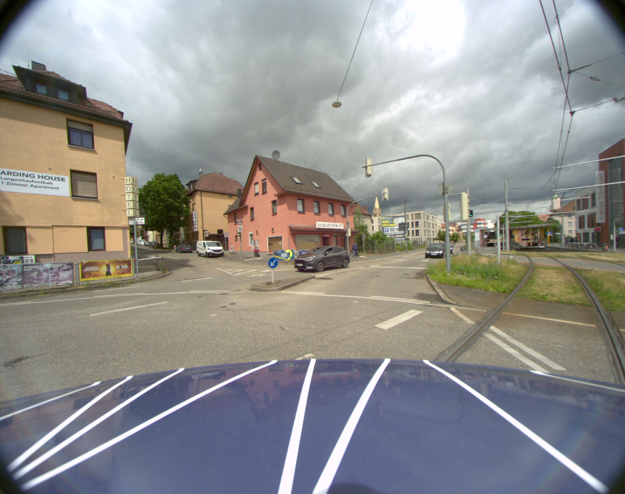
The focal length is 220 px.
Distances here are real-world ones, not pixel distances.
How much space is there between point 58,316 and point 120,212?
8.61m

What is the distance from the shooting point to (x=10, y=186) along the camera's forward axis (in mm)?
9693

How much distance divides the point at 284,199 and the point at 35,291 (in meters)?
15.7

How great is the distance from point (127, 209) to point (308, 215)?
13.8 meters

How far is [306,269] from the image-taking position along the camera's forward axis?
12525 millimetres

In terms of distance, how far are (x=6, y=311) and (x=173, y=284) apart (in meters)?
4.71

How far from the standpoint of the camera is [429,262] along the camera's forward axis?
2136 centimetres

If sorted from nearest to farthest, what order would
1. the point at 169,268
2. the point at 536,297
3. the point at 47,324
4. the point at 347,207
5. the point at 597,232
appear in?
the point at 47,324
the point at 536,297
the point at 169,268
the point at 347,207
the point at 597,232

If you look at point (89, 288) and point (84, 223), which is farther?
point (84, 223)

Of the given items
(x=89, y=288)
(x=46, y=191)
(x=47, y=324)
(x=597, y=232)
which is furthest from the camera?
(x=597, y=232)

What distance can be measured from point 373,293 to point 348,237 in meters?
13.8

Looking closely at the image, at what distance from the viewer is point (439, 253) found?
22174 millimetres

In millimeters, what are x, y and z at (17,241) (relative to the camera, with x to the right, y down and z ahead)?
(-13494, -378, 9995)

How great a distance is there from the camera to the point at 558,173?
604 inches

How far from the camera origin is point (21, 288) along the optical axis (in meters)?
7.82

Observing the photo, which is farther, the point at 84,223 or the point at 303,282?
the point at 84,223

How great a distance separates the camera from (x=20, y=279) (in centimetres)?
782

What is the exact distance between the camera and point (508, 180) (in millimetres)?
29565

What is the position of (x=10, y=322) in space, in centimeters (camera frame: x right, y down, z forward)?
(-724, 174, 525)

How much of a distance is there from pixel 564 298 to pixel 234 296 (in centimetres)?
1049

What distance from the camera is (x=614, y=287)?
25.4 ft

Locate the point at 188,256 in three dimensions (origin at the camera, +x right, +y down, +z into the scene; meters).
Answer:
(-15.48, 0.89, 27.08)

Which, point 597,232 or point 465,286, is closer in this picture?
point 465,286
